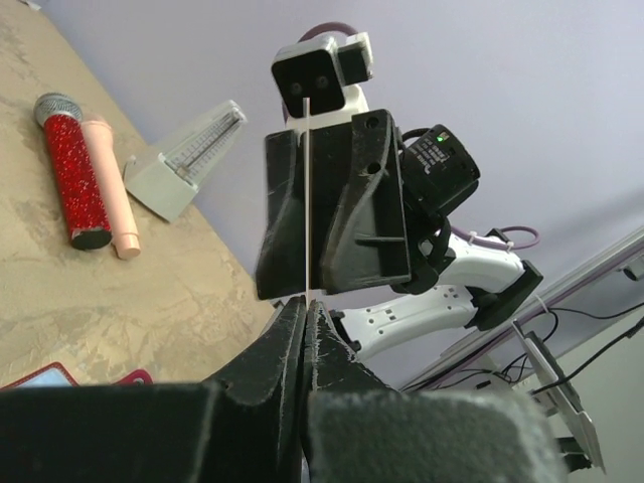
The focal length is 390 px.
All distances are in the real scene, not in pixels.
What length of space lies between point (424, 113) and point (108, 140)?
519mm

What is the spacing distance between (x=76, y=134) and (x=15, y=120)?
0.221 feet

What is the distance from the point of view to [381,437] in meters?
0.03

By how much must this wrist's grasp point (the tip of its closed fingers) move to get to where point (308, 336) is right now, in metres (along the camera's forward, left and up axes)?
(-0.042, -0.003, -0.001)

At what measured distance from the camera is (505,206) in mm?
733

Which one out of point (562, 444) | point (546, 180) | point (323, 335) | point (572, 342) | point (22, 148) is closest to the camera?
point (323, 335)

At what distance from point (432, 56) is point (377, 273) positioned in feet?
2.04

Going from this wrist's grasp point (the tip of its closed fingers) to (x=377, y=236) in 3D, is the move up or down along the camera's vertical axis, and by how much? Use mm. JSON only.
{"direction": "up", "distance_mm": 29}

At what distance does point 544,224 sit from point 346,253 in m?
0.69

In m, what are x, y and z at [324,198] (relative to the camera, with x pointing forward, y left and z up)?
(0.237, 0.002, 0.028)

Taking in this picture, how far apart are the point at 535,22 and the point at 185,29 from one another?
62.6 centimetres

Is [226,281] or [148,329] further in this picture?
[226,281]

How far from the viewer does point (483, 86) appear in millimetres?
696

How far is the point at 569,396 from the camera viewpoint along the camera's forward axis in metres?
0.59

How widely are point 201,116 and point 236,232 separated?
252 millimetres

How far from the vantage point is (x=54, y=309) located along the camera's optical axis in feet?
1.13

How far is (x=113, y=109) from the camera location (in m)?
0.71

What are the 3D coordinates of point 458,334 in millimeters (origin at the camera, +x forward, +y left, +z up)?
(790, -262, -181)

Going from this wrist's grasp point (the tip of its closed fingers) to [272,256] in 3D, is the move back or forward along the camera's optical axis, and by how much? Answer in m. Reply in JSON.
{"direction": "forward", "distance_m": 0.031}

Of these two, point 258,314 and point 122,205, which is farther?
point 258,314

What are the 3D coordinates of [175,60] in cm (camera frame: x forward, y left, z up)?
(73.7, 29.0, 34.9)

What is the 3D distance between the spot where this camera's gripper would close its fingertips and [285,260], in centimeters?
4.7

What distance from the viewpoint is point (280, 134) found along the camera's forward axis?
0.24 meters

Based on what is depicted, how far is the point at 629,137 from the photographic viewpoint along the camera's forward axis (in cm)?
68.5

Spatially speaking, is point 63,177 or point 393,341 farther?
point 393,341

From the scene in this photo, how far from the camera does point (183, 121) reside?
754 millimetres

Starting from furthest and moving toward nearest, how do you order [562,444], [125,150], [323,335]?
1. [562,444]
2. [125,150]
3. [323,335]
